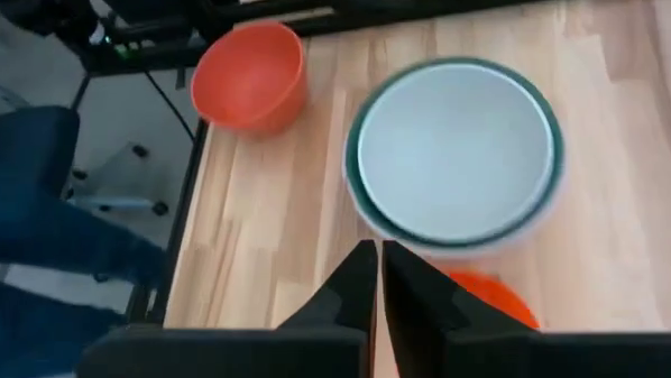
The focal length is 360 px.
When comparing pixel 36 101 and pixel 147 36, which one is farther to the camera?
pixel 36 101

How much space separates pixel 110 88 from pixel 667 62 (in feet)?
8.34

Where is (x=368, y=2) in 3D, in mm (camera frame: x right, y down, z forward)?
(43, -240, 467)

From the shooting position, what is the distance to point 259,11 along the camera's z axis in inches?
21.69

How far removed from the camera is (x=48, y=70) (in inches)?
97.39

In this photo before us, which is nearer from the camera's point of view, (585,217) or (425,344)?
(425,344)

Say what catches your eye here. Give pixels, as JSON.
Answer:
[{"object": "orange-red bowl", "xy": [493, 301]}]

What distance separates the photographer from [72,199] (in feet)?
5.37

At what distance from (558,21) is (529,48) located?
0.158 feet

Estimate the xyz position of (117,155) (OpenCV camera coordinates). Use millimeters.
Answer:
(-1160, -179, 1945)

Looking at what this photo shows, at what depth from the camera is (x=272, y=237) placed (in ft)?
1.40

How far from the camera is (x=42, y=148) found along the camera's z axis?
51.97 inches

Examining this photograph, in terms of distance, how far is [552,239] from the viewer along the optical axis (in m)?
0.34

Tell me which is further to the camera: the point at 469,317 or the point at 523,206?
the point at 523,206

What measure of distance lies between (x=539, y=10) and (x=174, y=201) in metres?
1.64

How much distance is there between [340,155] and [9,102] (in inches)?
68.07

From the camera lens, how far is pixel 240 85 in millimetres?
492

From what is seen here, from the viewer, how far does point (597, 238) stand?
12.88 inches
